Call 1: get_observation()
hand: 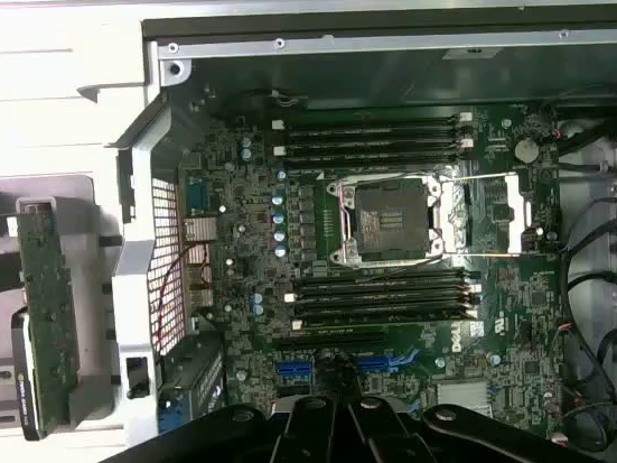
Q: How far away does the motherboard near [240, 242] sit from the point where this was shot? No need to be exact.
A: The z-distance from the camera to the motherboard near [240, 242] is 358 millimetres.
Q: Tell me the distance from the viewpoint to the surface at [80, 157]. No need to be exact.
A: Along the camera's viewing axis, the surface at [80, 157] is 374 millimetres out.
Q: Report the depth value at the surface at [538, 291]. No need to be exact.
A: The image puts the surface at [538, 291] at a depth of 362 millimetres.
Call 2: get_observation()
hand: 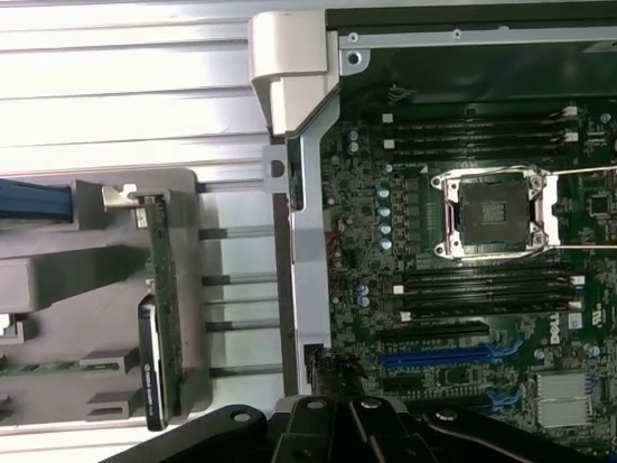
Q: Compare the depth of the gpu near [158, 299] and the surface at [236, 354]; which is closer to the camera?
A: When the gpu near [158, 299] and the surface at [236, 354] are compared by distance to the camera, the closer is the gpu near [158, 299].
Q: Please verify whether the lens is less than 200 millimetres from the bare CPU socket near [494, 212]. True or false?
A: false
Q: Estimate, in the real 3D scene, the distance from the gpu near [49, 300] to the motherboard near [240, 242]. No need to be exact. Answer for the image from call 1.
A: The gpu near [49, 300] and the motherboard near [240, 242] sit about 144 millimetres from each other.
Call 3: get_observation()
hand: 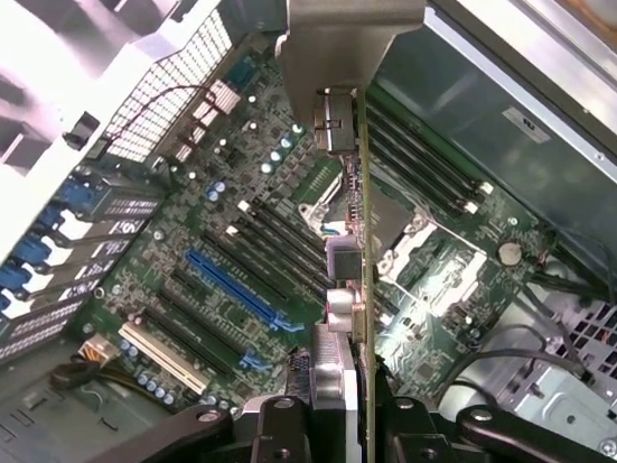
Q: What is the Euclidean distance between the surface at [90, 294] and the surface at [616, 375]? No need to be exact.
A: The Euclidean distance from the surface at [90, 294] to the surface at [616, 375] measures 412 millimetres.
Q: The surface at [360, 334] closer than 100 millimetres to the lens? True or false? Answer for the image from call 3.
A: false
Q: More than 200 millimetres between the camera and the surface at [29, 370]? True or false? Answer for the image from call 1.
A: true
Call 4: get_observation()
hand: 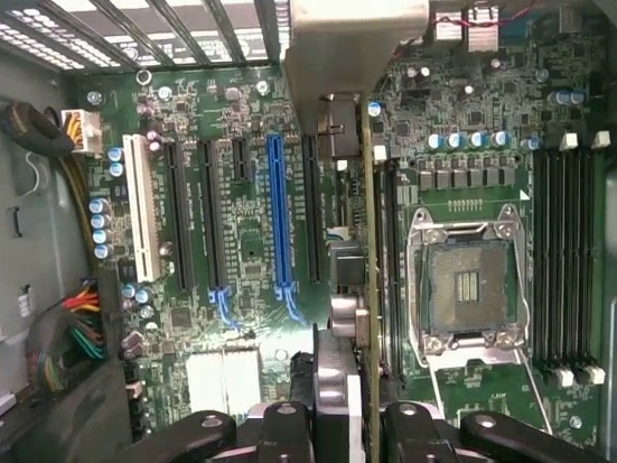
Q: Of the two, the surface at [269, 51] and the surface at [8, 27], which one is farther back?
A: Given the surface at [269, 51] and the surface at [8, 27], the farther one from the lens is the surface at [269, 51].
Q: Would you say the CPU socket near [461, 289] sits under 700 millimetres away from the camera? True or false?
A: true
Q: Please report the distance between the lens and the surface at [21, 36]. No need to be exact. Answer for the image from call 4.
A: The camera sees the surface at [21, 36] at a depth of 195 millimetres.
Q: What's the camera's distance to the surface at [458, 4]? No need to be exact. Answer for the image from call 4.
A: The distance from the camera to the surface at [458, 4] is 234 millimetres.
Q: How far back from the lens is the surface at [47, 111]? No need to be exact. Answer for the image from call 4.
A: Looking through the camera, the surface at [47, 111] is about 244 millimetres away.
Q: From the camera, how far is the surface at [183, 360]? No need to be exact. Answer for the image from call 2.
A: In camera coordinates, the surface at [183, 360] has a depth of 372 millimetres.
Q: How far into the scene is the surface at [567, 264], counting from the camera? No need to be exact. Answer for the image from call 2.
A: The estimated depth of the surface at [567, 264] from the camera is 360 millimetres.
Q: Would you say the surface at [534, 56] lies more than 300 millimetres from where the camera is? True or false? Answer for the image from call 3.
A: true
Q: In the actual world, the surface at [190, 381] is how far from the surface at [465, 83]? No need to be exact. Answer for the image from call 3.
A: distance from the surface at [190, 381] to the surface at [465, 83] is roughly 303 millimetres
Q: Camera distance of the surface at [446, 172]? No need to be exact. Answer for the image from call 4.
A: From the lens, the surface at [446, 172] is about 266 millimetres away.
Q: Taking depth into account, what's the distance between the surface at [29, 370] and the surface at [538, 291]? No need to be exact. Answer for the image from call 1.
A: The segment joining the surface at [29, 370] and the surface at [538, 291] has a length of 387 millimetres.
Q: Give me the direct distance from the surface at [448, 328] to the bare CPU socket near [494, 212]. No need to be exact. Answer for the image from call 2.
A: Taking depth into account, the surface at [448, 328] and the bare CPU socket near [494, 212] are 103 millimetres apart.
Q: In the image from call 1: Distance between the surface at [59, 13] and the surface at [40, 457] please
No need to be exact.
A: A string stretched from the surface at [59, 13] to the surface at [40, 457] would measure 378 millimetres.
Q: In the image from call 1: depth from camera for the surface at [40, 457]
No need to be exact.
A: The range from the camera to the surface at [40, 457] is 378 millimetres.
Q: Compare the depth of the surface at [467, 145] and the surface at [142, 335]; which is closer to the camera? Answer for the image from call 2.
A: Between the surface at [467, 145] and the surface at [142, 335], the one more in the foreground is the surface at [142, 335].
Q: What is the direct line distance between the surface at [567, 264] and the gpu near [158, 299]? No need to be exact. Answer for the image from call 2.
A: The distance from the surface at [567, 264] to the gpu near [158, 299] is 324 millimetres.
